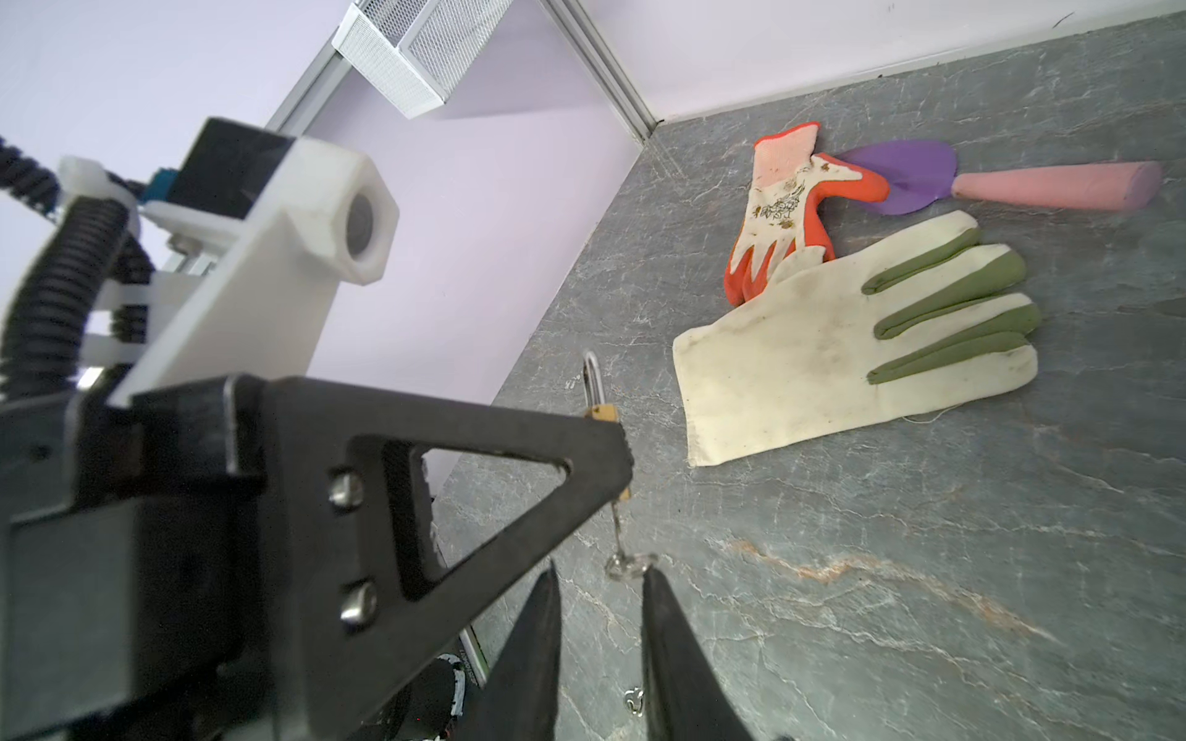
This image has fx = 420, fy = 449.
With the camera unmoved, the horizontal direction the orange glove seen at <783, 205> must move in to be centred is left.
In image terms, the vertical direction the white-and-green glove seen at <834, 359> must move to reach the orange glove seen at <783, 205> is up.
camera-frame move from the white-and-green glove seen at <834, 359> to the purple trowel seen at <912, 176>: 8 centimetres to the right, 15 centimetres up and 3 centimetres forward
